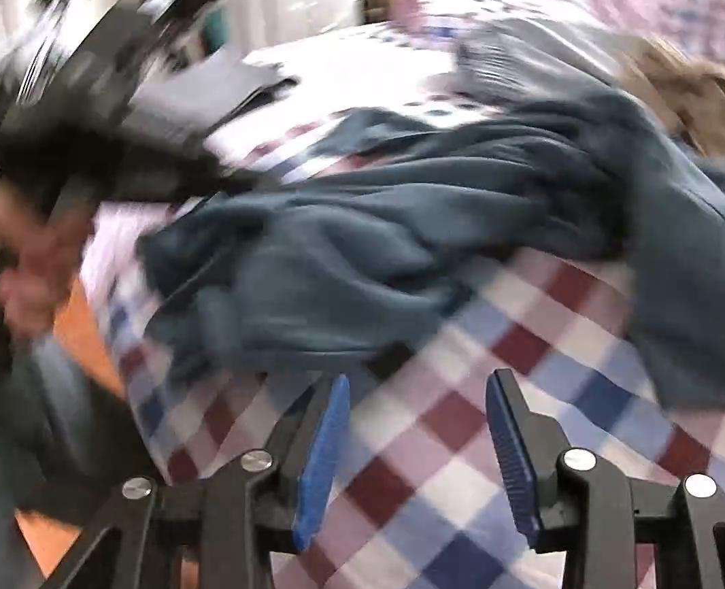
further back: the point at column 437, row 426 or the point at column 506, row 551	The point at column 437, row 426.
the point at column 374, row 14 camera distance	1338 mm.
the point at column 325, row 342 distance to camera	185 mm.
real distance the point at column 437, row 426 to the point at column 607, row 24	828 mm.
